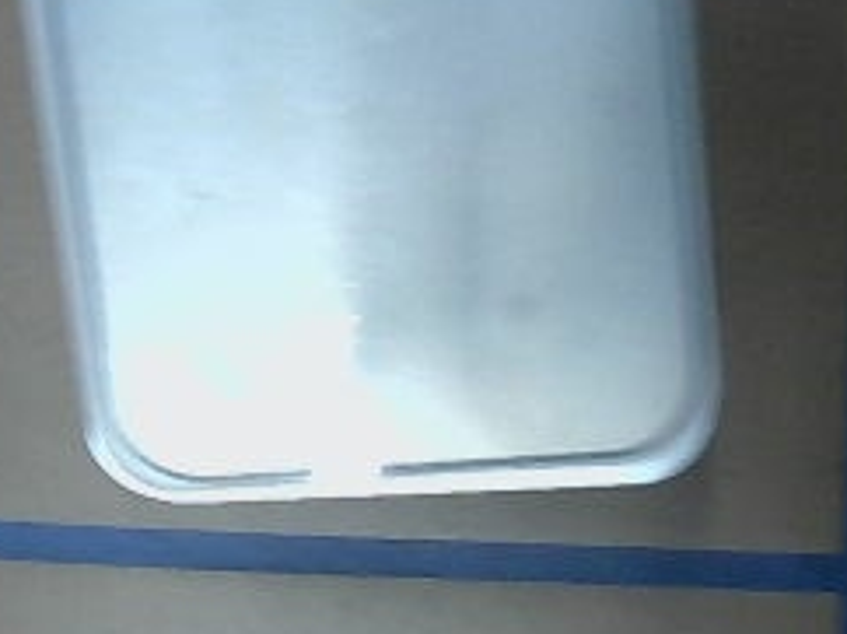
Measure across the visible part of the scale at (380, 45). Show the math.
Physical size ≈ 14.4 cm
Edge pixels: (33, 67), (690, 27)
Apparent size = sqrt((690 - 33)^2 + (67 - 27)^2) = 658 px
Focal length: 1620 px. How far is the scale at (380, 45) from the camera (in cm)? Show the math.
Depth = focal length * physical size / apparent size = 1620 * 14.4 / 658 = 35.5 cm
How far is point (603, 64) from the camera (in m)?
0.36
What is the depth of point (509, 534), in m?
0.41
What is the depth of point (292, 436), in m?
0.37
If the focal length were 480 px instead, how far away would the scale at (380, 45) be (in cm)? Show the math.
Depth = focal length * physical size / apparent size = 480 * 14.4 / 658 = 10.5 cm
